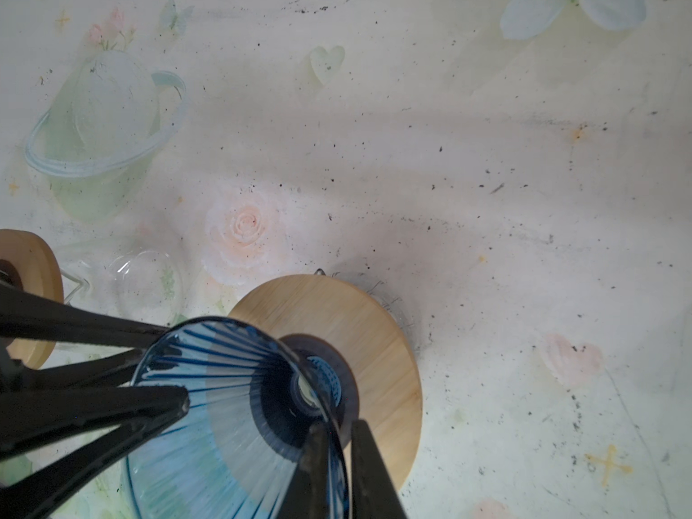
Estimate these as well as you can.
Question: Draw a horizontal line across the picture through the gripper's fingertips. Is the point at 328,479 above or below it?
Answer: Below.

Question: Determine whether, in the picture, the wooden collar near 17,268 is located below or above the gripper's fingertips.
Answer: Above.

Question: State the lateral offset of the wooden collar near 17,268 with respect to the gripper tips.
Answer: Left: 22.2 centimeters.

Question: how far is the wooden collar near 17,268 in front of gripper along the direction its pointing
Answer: 12.9 centimeters.

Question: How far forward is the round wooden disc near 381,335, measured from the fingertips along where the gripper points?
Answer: 5.3 centimeters.

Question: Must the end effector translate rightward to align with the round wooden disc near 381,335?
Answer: Yes.

